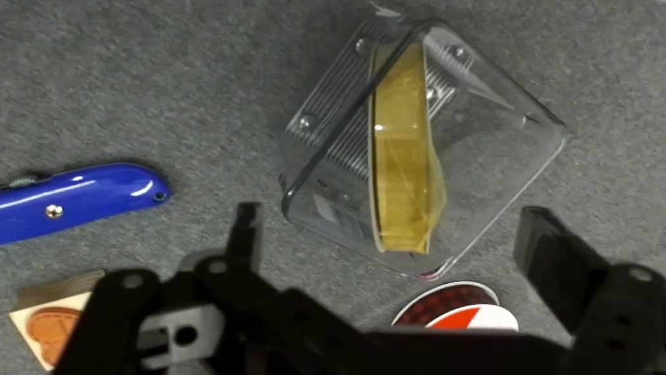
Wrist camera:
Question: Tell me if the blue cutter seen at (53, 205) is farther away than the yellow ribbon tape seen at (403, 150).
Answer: yep

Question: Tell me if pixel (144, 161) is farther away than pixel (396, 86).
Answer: yep

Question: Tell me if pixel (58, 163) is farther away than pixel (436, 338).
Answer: yep

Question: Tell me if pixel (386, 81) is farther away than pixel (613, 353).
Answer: yep

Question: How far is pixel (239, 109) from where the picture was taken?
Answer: 263 millimetres

